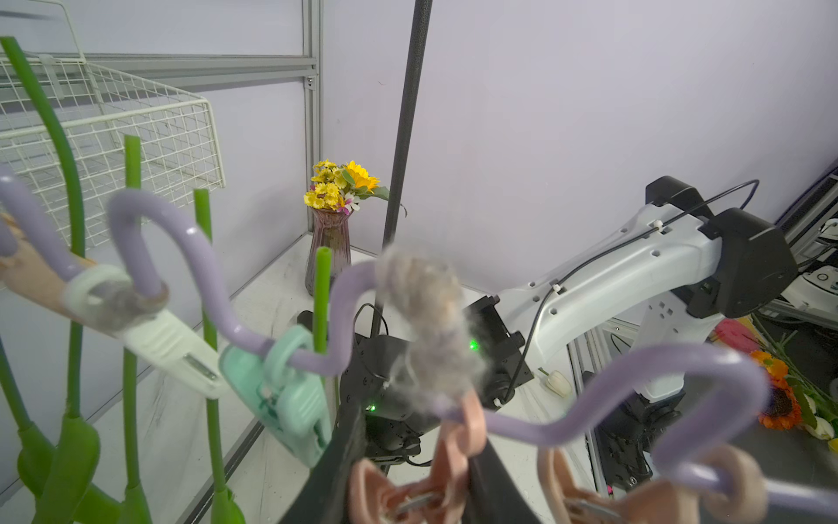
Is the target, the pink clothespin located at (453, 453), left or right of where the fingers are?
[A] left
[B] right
B
